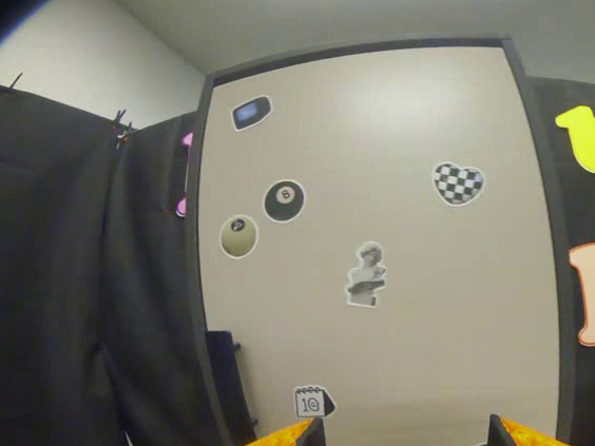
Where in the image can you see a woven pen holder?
I can't spot any woven pen holder.
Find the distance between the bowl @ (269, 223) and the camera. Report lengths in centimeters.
The camera can't see the bowl from here.
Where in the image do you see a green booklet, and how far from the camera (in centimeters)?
I don't see the green booklet anywhere in the frame.
